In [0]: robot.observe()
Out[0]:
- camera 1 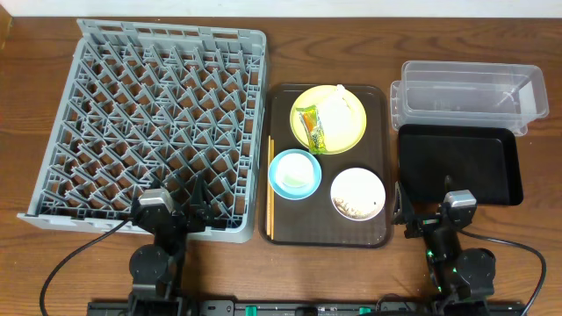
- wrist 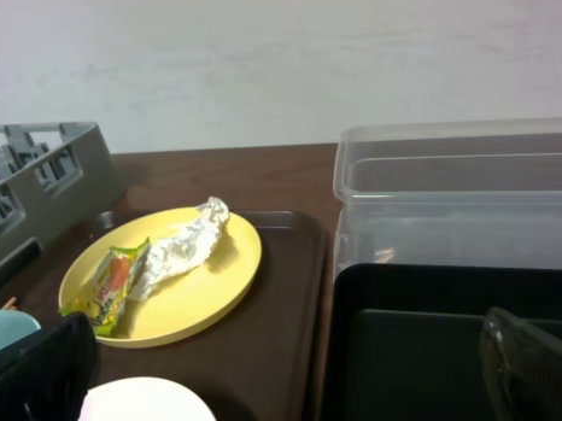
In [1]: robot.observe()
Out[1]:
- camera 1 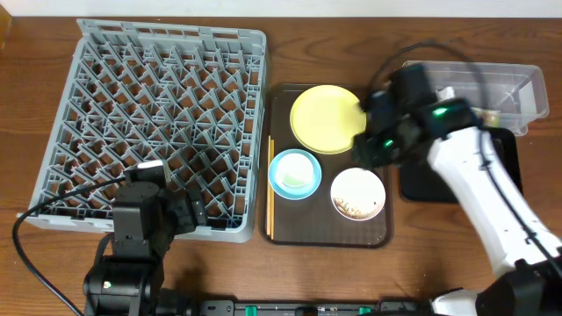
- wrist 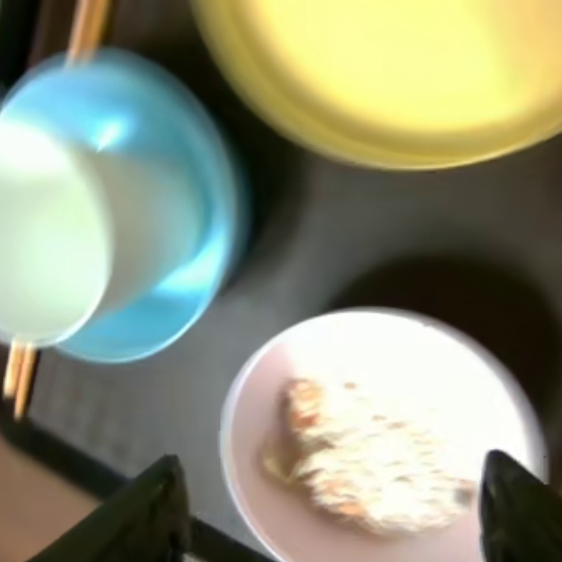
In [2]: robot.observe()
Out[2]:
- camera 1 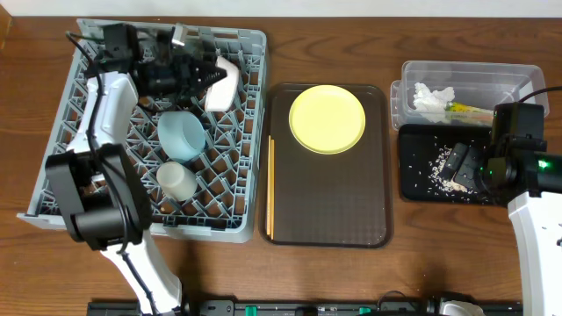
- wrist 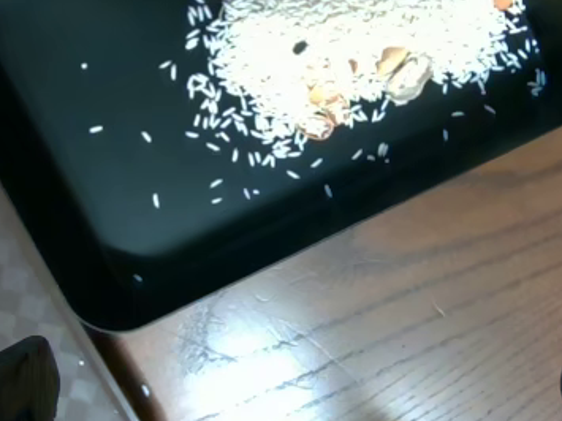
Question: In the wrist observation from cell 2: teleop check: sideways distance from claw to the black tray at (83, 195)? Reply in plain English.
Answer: For the fingers to line up with the black tray at (83, 195), the hand should shift 11.3 cm to the left.

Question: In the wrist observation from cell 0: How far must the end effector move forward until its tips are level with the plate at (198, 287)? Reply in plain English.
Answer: Looking down the gripper's axis, the fingertips are behind the plate at (198, 287) by 22.0 cm.

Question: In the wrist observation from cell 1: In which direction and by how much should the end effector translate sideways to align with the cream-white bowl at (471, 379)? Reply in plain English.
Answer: Measured left/right from the fingertips, the cream-white bowl at (471, 379) sits 5.9 cm to the right.

